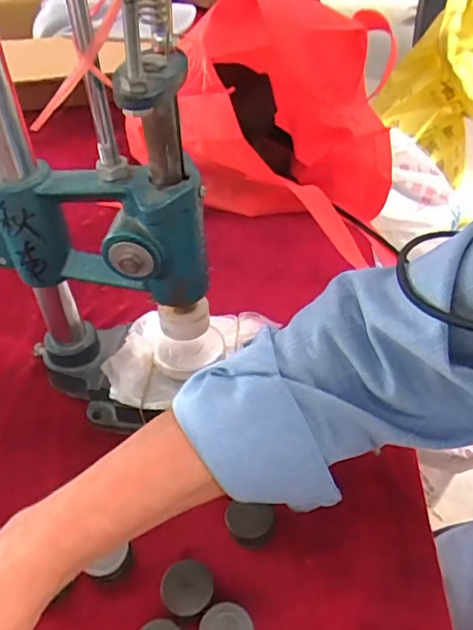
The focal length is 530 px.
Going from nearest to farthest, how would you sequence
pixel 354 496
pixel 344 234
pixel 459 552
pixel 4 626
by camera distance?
1. pixel 4 626
2. pixel 354 496
3. pixel 459 552
4. pixel 344 234

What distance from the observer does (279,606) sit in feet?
1.154

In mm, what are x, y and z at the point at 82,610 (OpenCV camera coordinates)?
(-99, 189, 348)

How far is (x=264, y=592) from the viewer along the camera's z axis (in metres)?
0.358

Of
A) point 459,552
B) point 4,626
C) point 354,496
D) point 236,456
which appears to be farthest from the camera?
point 459,552

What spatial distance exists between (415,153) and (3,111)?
1.160 m

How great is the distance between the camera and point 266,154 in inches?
25.90

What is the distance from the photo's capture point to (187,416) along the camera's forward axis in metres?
0.315

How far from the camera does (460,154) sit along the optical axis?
1.685 meters

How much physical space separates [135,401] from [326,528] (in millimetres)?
171

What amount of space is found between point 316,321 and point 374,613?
191 mm

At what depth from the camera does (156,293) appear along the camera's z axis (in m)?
0.375

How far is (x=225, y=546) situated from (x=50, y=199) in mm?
264

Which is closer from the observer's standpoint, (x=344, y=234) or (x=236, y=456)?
(x=236, y=456)

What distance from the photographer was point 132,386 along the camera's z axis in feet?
1.430

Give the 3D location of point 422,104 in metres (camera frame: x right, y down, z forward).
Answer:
(0.566, -0.640, 1.604)

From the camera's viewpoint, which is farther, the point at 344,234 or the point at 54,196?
the point at 344,234

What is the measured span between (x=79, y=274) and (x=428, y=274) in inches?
9.52

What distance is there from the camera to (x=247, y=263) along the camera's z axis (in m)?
0.609

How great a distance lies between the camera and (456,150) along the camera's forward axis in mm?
1648

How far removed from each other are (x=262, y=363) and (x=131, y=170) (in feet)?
0.482

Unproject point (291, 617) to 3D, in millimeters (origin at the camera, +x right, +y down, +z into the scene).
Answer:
(35, 192, 348)
